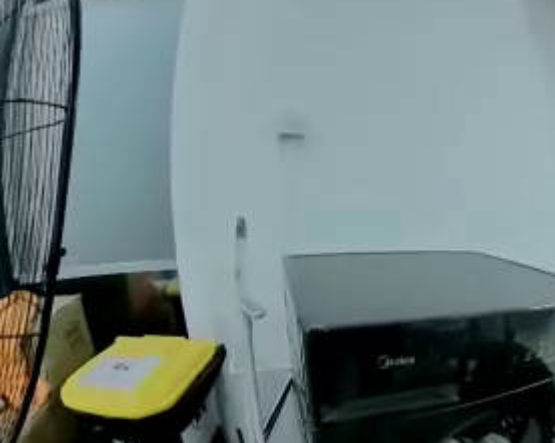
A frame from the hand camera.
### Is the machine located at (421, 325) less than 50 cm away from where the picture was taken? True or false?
true

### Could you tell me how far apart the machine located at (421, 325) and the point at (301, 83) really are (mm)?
938 mm

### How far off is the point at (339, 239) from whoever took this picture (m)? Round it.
1.06 m

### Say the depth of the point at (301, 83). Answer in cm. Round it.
104 cm

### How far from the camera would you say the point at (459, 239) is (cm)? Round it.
109 cm

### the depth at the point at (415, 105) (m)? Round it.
1.06 m

